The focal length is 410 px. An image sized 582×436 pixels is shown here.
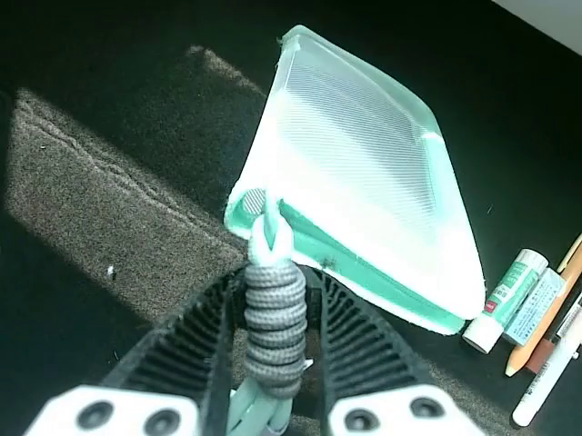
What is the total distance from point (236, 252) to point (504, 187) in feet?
0.71

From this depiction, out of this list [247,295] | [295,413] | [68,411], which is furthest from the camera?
[295,413]

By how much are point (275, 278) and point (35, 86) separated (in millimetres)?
319

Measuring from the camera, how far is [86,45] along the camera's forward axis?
339 mm

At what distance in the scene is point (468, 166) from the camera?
13.05 inches

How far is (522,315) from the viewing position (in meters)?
0.31

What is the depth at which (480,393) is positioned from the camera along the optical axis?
29.9 cm

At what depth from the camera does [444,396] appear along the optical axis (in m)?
0.08

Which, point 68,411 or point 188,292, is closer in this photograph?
point 68,411

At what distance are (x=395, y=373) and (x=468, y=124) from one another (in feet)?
0.97

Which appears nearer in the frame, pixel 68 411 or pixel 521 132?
pixel 68 411

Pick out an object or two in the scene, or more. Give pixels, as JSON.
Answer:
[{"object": "mint pouch", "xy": [365, 190]}]

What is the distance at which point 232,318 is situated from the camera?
12.1cm

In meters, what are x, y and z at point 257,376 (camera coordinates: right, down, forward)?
(-0.014, 0.047, 0.123)

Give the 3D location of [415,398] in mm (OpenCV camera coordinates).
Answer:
(21, 34, 78)

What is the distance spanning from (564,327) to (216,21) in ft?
1.21

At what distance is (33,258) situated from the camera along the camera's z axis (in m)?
0.31

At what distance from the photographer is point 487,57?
0.35 metres
